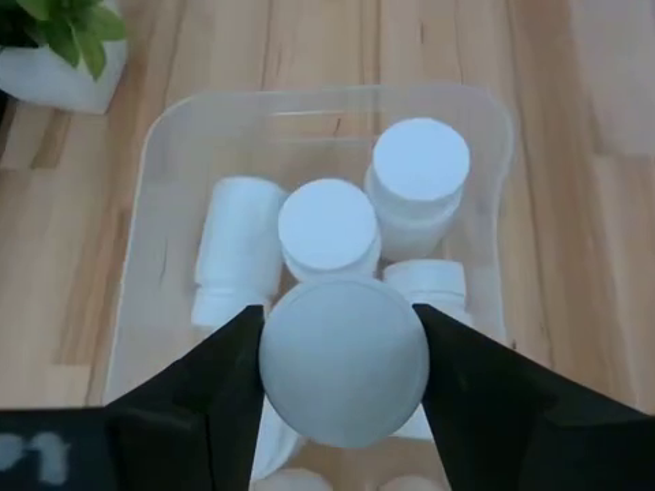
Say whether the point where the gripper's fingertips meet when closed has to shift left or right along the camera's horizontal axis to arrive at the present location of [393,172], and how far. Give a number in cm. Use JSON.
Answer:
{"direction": "right", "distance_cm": 2.0}

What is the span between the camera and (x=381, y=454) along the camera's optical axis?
202 mm

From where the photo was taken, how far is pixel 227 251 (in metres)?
0.194

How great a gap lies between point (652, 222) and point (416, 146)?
5.68 inches

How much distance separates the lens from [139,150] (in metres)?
0.263

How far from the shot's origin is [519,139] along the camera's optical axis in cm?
24.7

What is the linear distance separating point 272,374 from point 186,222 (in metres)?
0.176

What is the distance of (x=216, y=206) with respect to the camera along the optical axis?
202 mm

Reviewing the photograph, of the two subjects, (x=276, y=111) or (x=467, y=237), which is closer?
(x=467, y=237)

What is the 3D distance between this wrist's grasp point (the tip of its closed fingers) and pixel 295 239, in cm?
5.5

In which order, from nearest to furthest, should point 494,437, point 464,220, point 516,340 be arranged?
point 494,437
point 516,340
point 464,220

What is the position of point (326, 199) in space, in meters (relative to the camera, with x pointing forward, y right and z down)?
(0.162, 0.000, -0.017)

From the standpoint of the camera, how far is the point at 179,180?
0.254 metres

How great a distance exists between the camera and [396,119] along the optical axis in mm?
257

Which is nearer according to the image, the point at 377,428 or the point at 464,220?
the point at 377,428

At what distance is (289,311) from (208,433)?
0.034 metres

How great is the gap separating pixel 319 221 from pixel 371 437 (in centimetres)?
8.7

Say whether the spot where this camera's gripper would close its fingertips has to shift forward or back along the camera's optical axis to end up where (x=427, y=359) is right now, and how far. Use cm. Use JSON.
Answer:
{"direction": "back", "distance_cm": 1.8}

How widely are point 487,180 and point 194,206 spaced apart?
6.37 inches

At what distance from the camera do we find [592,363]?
20.9cm

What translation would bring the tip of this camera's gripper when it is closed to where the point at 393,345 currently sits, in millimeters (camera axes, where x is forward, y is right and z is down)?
(-21, 9, 0)

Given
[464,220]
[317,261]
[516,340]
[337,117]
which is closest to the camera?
[317,261]

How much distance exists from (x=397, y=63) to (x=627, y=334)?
189mm

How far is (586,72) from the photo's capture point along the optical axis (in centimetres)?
25.7

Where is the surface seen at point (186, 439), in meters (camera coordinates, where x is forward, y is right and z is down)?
(0.052, -0.017, 0.024)

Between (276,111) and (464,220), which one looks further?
(276,111)

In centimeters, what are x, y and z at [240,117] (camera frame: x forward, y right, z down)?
(26.5, -5.3, -7.7)
